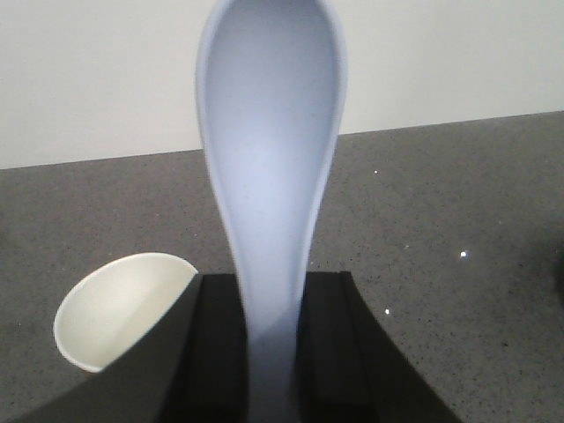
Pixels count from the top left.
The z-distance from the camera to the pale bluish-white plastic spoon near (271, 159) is 10.3 centimeters.
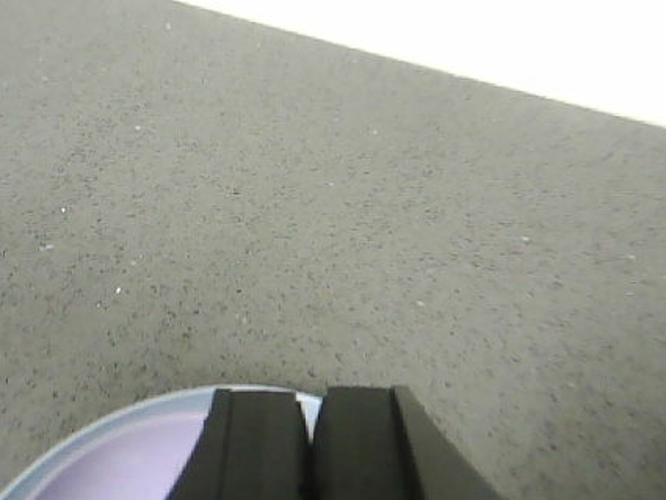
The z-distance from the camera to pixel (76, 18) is 63.9 centimeters.
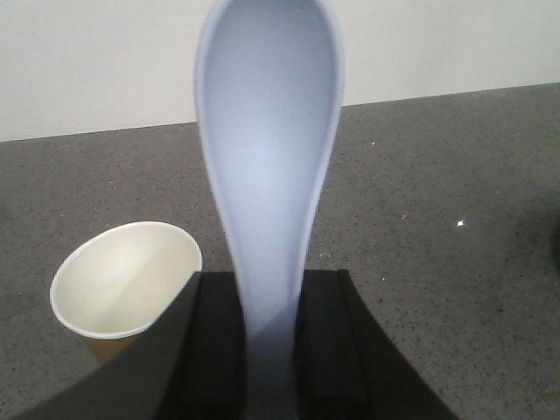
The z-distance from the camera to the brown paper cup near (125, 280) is 30.8 centimeters.
